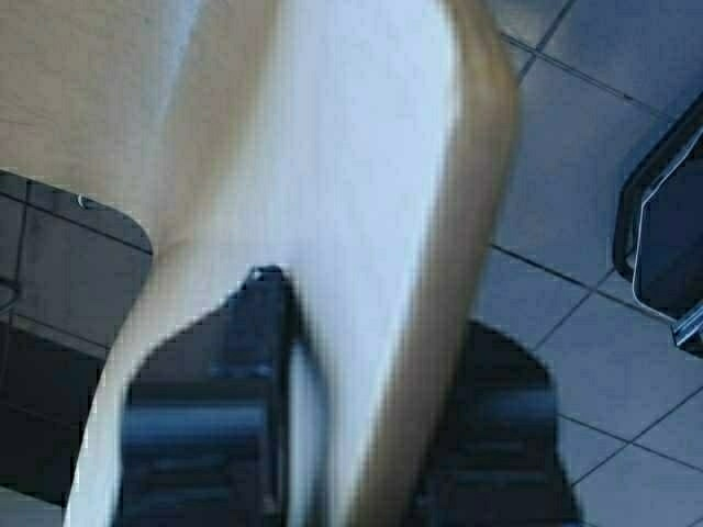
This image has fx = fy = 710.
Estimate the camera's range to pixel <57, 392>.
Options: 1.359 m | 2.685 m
1.359 m
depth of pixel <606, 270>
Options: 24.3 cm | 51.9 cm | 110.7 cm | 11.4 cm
110.7 cm
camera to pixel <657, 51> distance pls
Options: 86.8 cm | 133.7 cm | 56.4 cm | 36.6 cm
86.8 cm
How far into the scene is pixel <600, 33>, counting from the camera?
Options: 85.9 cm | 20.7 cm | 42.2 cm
85.9 cm
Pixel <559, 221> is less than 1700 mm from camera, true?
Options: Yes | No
Yes
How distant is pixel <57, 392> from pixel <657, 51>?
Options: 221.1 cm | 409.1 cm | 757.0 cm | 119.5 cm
119.5 cm
